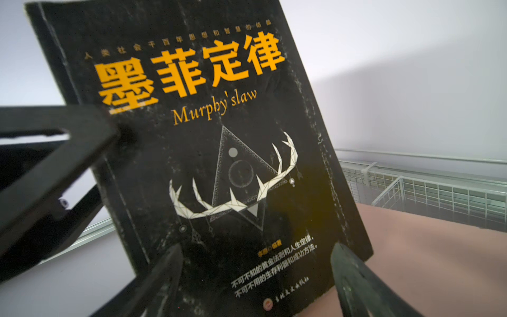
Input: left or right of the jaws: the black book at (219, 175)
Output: left
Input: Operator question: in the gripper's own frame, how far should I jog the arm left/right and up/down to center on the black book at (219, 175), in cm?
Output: left: 2.3 cm, up: 2.2 cm
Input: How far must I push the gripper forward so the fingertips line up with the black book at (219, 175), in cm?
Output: 3.8 cm
